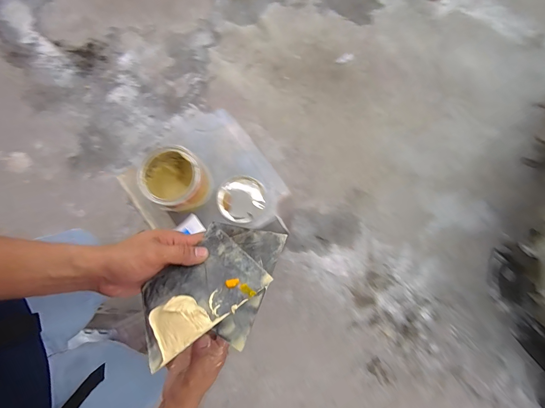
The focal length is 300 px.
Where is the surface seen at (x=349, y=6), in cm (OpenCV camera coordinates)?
(43.1, -110.6, 167.6)

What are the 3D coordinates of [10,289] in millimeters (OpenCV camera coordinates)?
(-264, 87, 302)

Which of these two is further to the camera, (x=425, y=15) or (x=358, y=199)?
(x=425, y=15)

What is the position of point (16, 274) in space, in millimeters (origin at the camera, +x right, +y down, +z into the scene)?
(-253, 70, 297)

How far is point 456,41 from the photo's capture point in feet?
5.536

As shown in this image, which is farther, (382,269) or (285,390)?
(382,269)

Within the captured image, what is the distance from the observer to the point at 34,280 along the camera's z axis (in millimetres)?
304

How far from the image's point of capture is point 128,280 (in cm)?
31.3

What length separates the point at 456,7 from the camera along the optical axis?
175.8 cm

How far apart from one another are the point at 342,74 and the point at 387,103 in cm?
28.4

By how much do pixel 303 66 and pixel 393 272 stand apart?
1.110 meters

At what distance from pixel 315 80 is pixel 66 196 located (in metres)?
1.319

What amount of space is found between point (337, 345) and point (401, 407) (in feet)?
1.068

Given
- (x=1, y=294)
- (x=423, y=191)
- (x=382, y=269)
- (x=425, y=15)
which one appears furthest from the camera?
(x=425, y=15)

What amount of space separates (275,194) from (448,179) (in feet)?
3.544

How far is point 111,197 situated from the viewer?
139.0 centimetres

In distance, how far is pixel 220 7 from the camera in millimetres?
1592

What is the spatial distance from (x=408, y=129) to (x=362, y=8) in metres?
0.745

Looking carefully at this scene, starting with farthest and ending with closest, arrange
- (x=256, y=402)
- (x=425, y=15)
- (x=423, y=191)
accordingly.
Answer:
(x=425, y=15) > (x=423, y=191) > (x=256, y=402)

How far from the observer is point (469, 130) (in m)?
1.520

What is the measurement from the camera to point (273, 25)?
162.4 cm

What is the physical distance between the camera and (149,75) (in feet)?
4.865
